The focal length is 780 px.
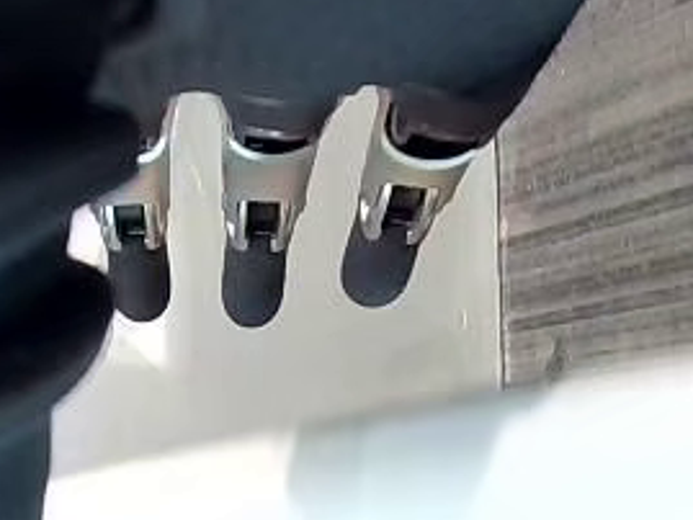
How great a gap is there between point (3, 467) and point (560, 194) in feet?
2.35

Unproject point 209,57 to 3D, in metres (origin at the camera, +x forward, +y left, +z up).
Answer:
(0.077, 0.013, 0.019)

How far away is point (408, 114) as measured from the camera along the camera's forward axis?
0.12 meters

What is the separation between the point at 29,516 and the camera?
6.4cm

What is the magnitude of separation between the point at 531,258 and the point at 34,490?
719 mm

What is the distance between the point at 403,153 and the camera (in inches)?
5.42

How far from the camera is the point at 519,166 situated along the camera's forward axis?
0.78m

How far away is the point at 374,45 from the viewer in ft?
0.27

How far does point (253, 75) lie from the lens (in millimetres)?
82

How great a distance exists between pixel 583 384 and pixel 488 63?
0.06 metres

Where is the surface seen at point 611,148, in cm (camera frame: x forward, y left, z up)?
(70.6, -21.5, 8.7)

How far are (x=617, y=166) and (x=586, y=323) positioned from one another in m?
0.13

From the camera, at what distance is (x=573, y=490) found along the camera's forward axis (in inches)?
4.74

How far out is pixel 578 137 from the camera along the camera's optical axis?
28.83 inches

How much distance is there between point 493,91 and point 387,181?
0.05 m

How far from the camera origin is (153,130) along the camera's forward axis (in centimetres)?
8.9

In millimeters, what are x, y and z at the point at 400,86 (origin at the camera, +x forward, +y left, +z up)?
(96, -6, 20)
